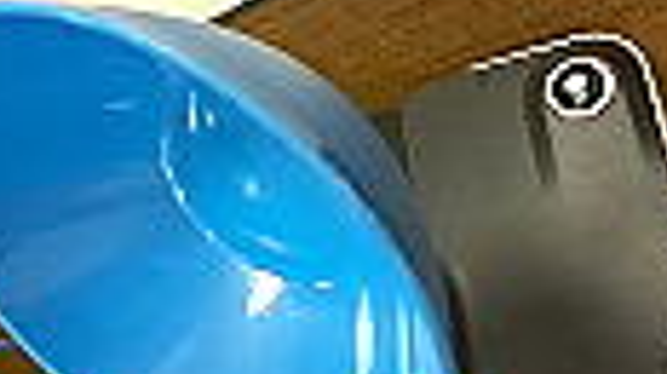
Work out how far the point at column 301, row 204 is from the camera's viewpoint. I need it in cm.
approx. 18.9 cm
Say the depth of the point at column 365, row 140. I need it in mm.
approx. 127 mm
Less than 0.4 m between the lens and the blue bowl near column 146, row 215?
yep
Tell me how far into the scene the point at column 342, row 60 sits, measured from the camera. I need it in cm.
approx. 79.3 cm
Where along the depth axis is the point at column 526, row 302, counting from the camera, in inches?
approx. 17.5 in
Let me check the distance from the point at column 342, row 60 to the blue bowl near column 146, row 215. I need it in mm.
approx. 628 mm
